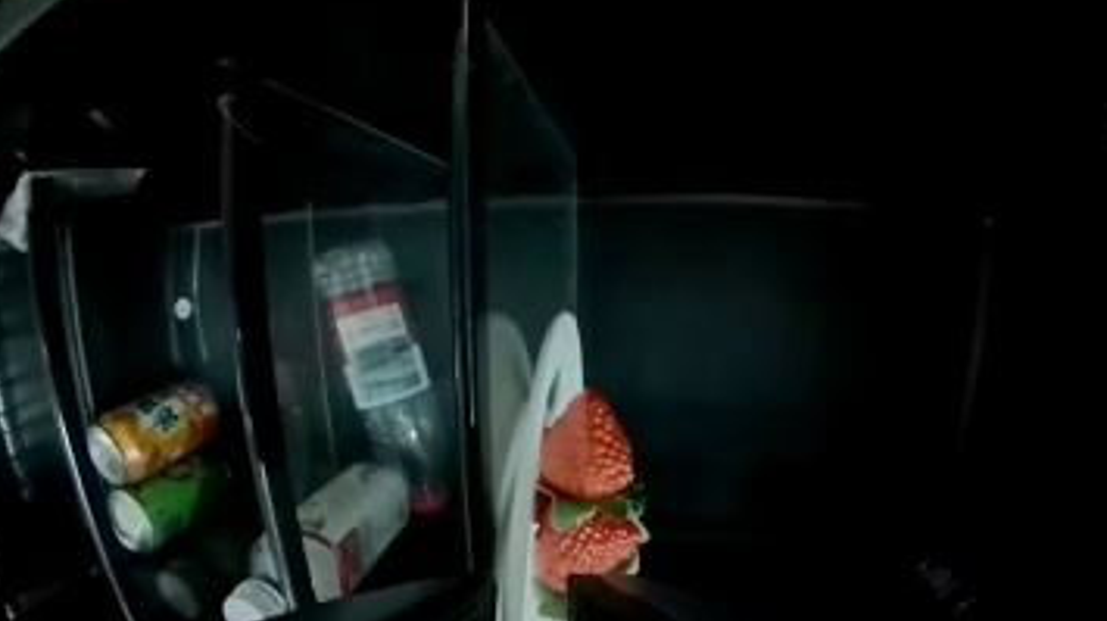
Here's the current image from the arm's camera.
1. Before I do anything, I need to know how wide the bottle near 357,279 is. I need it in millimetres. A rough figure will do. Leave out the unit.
64
